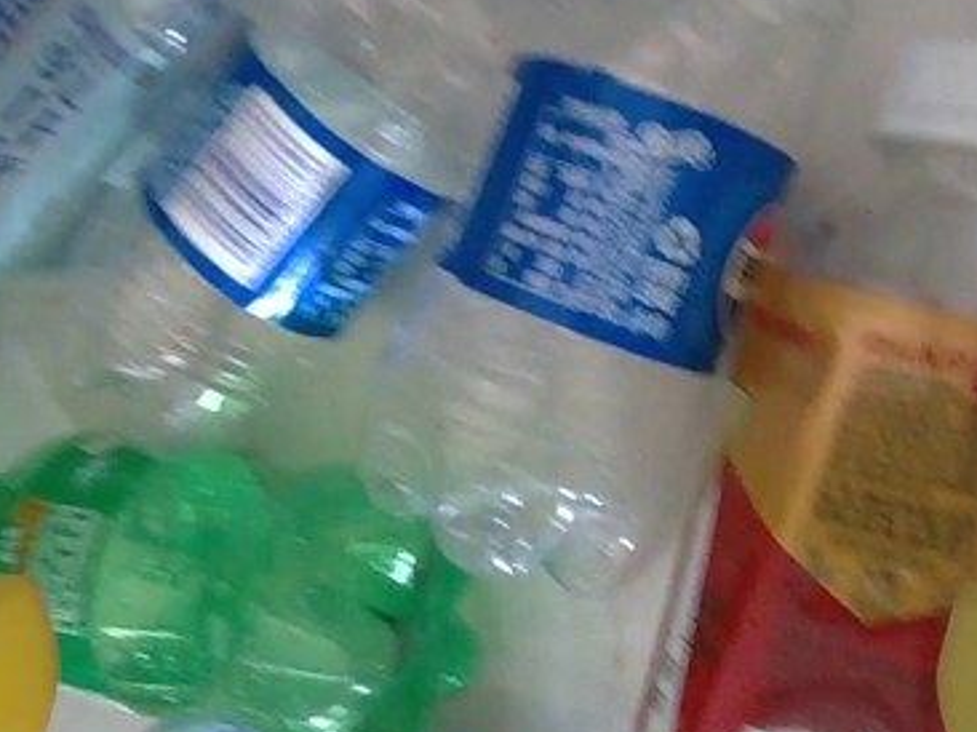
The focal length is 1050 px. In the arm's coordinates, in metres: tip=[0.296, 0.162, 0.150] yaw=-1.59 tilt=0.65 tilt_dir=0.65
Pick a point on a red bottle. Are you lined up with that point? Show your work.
Red bottle: pixel (860, 524)
Where the gripper would land if lowered vertically: (715, 480)
Error right in the image ≈ 0.023 m
Error up in the image ≈ -0.004 m
Image right, in the arm's axes = (cos(yaw), sin(yaw)) = (cos(-1.59), sin(-1.59)) = (-0.019, -1.000)
Image up, in the arm's axes = (-sin(yaw), cos(yaw)) = (1.000, -0.019)
Move = error right × image right + error up × image up = 0.023 × (-0.019, -1.000) + (-0.004) × (1.000, -0.019) = (-0.004, -0.023) m
Target = tip + move = (0.296, 0.162) + (-0.004, -0.023) = (0.292, 0.139) m
Length of the move = √((-0.004)² + (-0.023)²) = 0.023 m
Lined up (within 0.02 m)? 0.023 ≥ 0.02, so no
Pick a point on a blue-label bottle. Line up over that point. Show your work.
Blue-label bottle: pixel (623, 217)
Where the gripper would land if lowered vertically: (715, 480)
Error right in the image ≈ -0.013 m
Error up in the image ≈ 0.042 m
Image right, in the arm's axes = (cos(yaw), sin(yaw)) = (cos(-1.59), sin(-1.59)) = (-0.019, -1.000)
Image up, in the arm's axes = (-sin(yaw), cos(yaw)) = (1.000, -0.019)
Move = error right × image right + error up × image up = -0.013 × (-0.019, -1.000) + 0.042 × (1.000, -0.019) = (0.042, 0.012) m
Target = tip + move = (0.296, 0.162) + (0.042, 0.012) = (0.338, 0.174) m
Length of the move = √(0.042² + 0.012²) = 0.044 m
Lined up before the move (within 0.02 m)? 0.044 ≥ 0.02, so no
